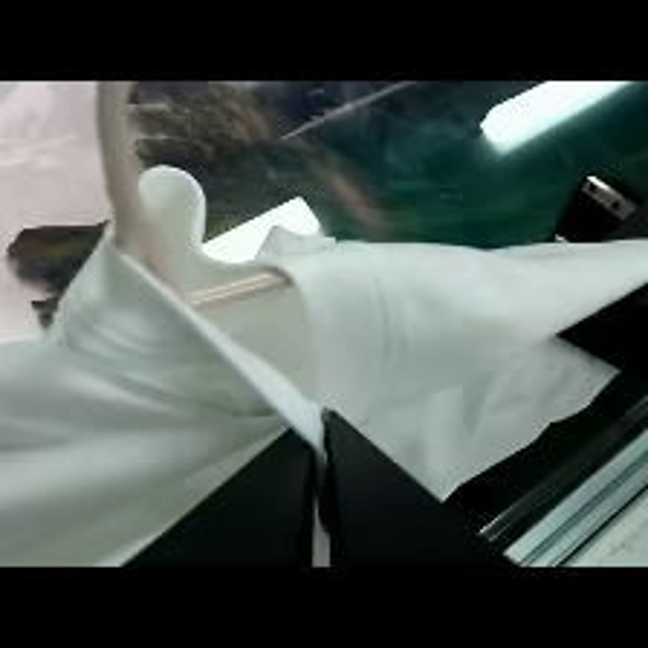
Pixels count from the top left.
The photo places the spot at (432, 146) at a depth of 78 cm.
From the lens, the spot at (319, 131) is about 76 cm away.
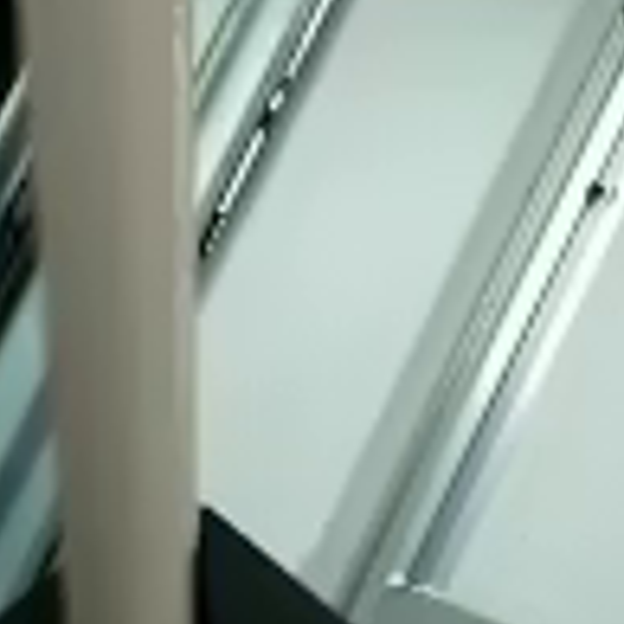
The photo places the spot at (318, 382) at a depth of 41 cm.
From the lens, the spot at (530, 376) is about 42 cm away.
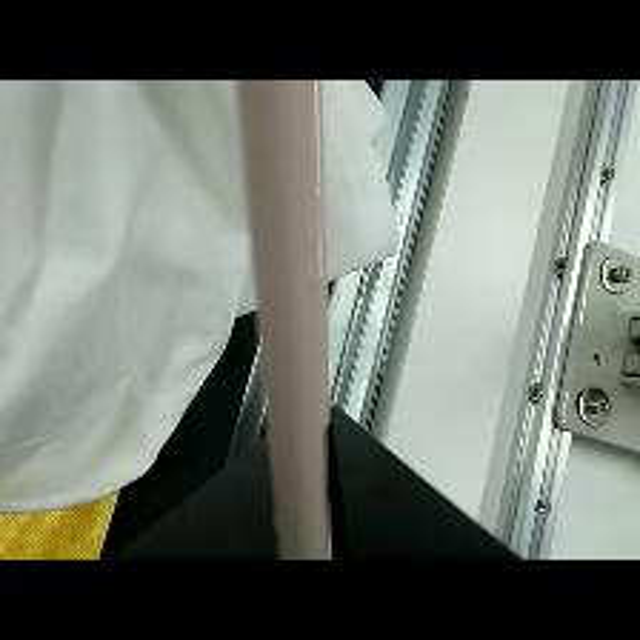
The photo places the spot at (487, 278) at a depth of 35 cm.
From the lens, the spot at (212, 250) is about 26 cm away.
